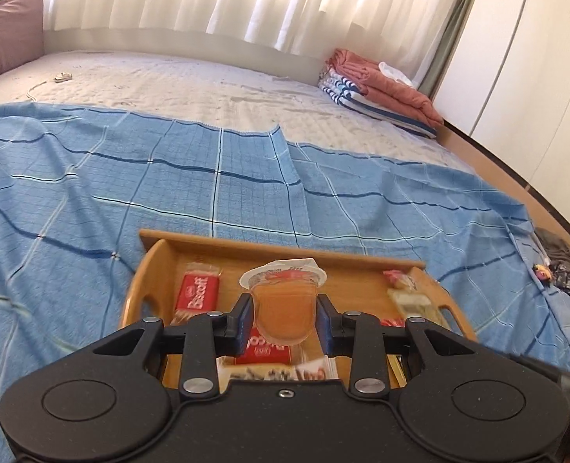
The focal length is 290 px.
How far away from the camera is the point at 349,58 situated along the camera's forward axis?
4.127 ft

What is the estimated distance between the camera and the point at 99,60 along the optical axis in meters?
0.878

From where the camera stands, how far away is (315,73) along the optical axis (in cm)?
139.8

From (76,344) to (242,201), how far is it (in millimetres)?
287

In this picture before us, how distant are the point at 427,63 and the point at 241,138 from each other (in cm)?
150.8

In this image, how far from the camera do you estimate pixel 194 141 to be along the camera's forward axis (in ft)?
1.618

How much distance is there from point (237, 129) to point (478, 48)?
1335 mm

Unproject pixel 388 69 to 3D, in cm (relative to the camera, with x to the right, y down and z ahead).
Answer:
(53.9, -84.6, 128.8)

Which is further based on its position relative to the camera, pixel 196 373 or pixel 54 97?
pixel 54 97

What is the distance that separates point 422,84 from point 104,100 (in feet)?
5.499

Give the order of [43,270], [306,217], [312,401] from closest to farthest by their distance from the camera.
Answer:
[312,401] → [43,270] → [306,217]

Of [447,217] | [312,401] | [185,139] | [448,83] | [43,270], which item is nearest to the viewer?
[312,401]

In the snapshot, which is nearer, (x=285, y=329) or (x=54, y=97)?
(x=285, y=329)

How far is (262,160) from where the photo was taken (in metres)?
0.506

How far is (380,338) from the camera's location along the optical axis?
82 millimetres

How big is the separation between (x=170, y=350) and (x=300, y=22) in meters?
1.510

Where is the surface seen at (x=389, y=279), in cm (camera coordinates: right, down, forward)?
(13.2, 6.1, 35.0)

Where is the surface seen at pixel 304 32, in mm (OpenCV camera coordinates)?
(97, -977, 1197)

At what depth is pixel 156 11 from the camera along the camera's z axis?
98.2 cm

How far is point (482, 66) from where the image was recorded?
39.46 inches

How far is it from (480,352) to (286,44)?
149.8cm

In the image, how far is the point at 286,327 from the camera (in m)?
0.138
